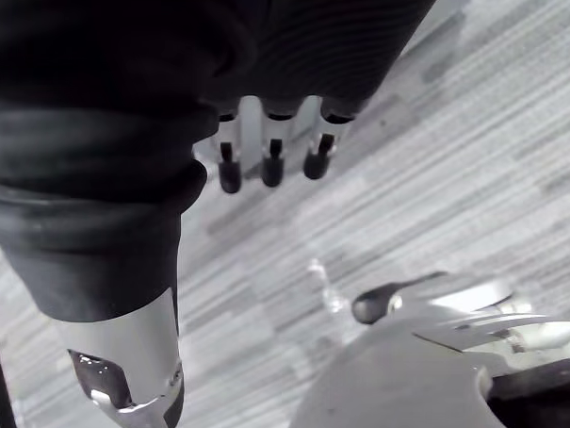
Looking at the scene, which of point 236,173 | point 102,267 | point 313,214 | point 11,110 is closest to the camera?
point 11,110

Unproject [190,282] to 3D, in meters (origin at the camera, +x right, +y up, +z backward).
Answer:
(-0.227, -0.165, -0.669)

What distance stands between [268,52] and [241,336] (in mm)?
640

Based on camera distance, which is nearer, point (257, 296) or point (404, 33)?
point (404, 33)

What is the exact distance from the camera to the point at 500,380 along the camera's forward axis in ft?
0.49

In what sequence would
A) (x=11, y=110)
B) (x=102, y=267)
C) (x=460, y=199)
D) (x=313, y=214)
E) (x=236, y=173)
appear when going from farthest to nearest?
(x=313, y=214) > (x=460, y=199) > (x=236, y=173) > (x=102, y=267) > (x=11, y=110)

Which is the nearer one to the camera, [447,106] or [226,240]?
[447,106]

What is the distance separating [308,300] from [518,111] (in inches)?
18.68

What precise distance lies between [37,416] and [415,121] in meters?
1.29

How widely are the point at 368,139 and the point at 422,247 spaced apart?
21.6cm

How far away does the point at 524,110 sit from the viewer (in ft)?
1.54

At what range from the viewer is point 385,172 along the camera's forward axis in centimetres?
52.7

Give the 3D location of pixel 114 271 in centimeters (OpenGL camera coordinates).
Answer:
(-3.7, -1.2, -6.0)

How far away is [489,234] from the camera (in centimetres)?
46.9

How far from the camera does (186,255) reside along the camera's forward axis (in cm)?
67.2

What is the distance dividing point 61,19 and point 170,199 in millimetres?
34

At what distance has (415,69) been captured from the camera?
0.53 m

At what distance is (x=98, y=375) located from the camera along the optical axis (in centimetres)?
7.1

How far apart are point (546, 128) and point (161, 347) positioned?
1.990ft

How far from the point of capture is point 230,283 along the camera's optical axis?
24.82 inches

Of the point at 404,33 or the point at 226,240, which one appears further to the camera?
the point at 226,240

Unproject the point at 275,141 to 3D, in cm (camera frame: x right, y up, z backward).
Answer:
(-0.6, 4.1, -16.4)

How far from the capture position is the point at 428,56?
0.52 m
